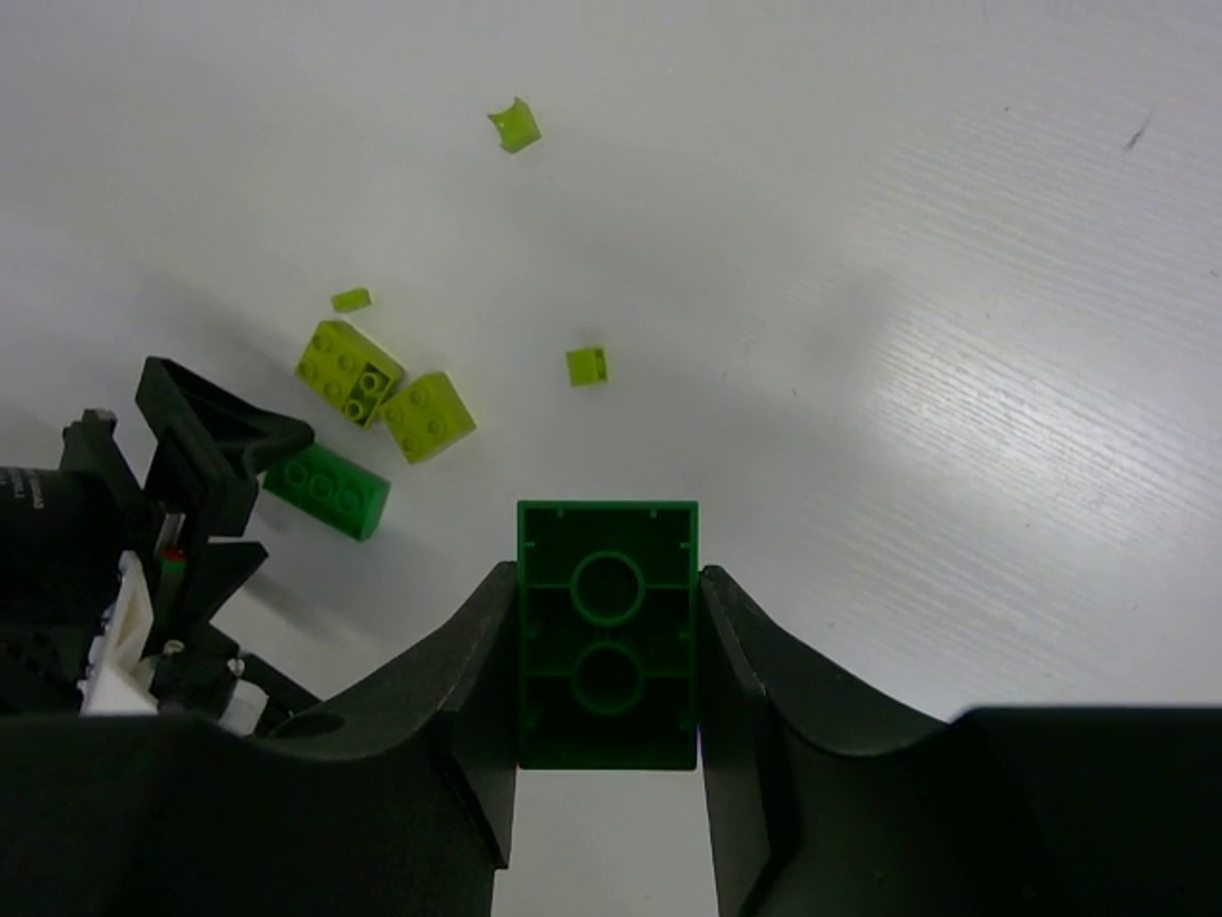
The camera is separated from the big green lego at 604,568 by 13.0cm.
The width across the yellow-green lego at 346,367 works out to 4.6cm.
